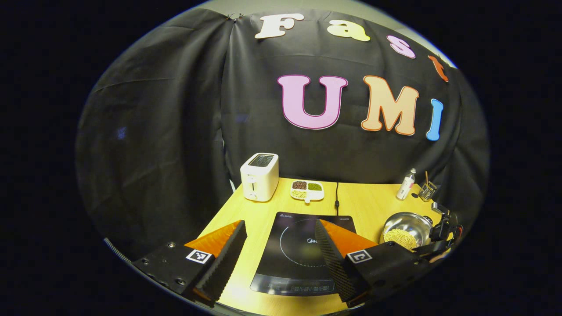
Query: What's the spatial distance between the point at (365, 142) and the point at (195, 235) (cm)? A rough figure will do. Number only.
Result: 107
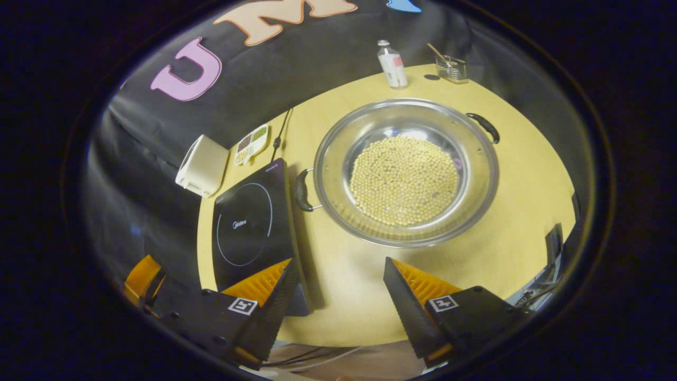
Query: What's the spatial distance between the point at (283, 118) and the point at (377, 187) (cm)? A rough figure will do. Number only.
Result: 47
